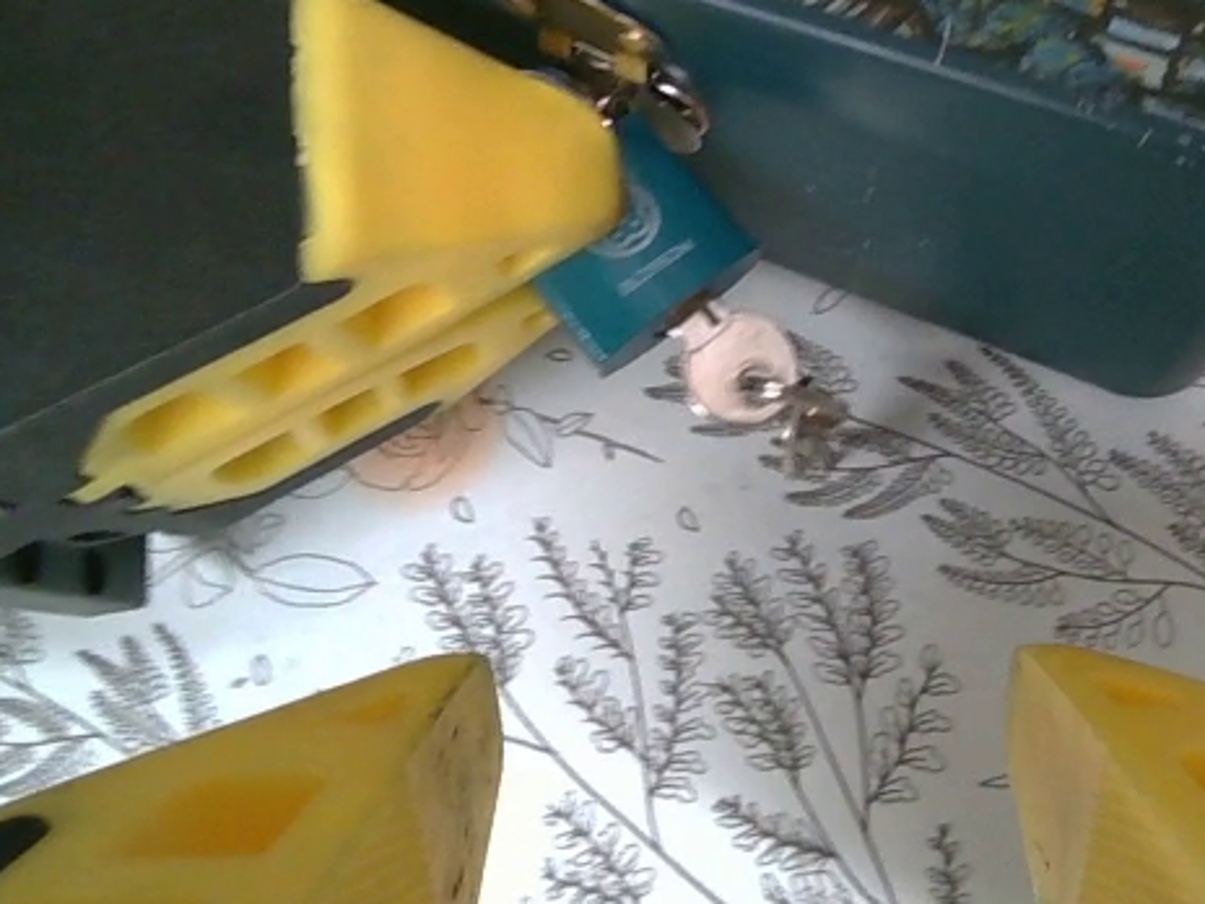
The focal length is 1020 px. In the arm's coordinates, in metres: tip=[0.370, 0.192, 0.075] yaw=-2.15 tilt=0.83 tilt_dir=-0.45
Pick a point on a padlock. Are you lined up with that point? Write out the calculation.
Padlock: at (660, 263)
Where the gripper would land, going straight down: (806, 705)
Error right in the image ≈ -0.011 m
Error up in the image ≈ 0.049 m
Image right, in the arm's axes = (cos(yaw), sin(yaw)) = (cos(-2.15), sin(-2.15)) = (-0.547, -0.837)
Image up, in the arm's axes = (-sin(yaw), cos(yaw)) = (0.837, -0.547)
Move = error right × image right + error up × image up = -0.011 × (-0.547, -0.837) + 0.049 × (0.837, -0.547) = (0.047, -0.018) m
Target = tip + move = (0.370, 0.192) + (0.047, -0.018) = (0.417, 0.174) m
Distance to move = √(0.047² + (-0.018)²) = 0.050 m
Lined up (within 0.02 m)? 0.050 ≥ 0.02, so no
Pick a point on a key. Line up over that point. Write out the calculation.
Key: at (738, 375)
Where the gripper would land, going straight down: (806, 705)
Error right in the image ≈ -0.004 m
Error up in the image ≈ 0.038 m
Image right, in the arm's axes = (cos(yaw), sin(yaw)) = (cos(-2.15), sin(-2.15)) = (-0.547, -0.837)
Image up, in the arm's axes = (-sin(yaw), cos(yaw)) = (0.837, -0.547)
Move = error right × image right + error up × image up = -0.004 × (-0.547, -0.837) + 0.038 × (0.837, -0.547) = (0.034, -0.017) m
Target = tip + move = (0.370, 0.192) + (0.034, -0.017) = (0.404, 0.175) m
Distance to move = √(0.034² + (-0.017)²) = 0.038 m
Lined up before the move (within 0.02 m)? 0.038 ≥ 0.02, so no
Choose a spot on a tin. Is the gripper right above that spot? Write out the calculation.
Tin: at (1068, 183)
Where the gripper would land, going straight down: (806, 705)
Error right in the image ≈ 0.035 m
Error up in the image ≈ 0.049 m
Image right, in the arm's axes = (cos(yaw), sin(yaw)) = (cos(-2.15), sin(-2.15)) = (-0.547, -0.837)
Image up, in the arm's axes = (-sin(yaw), cos(yaw)) = (0.837, -0.547)
Move = error right × image right + error up × image up = 0.035 × (-0.547, -0.837) + 0.049 × (0.837, -0.547) = (0.022, -0.056) m
Target = tip + move = (0.370, 0.192) + (0.022, -0.056) = (0.392, 0.136) m
Distance to move = √(0.022² + (-0.056)²) = 0.060 m
Lined up (within 0.02 m)? 0.060 ≥ 0.02, so no
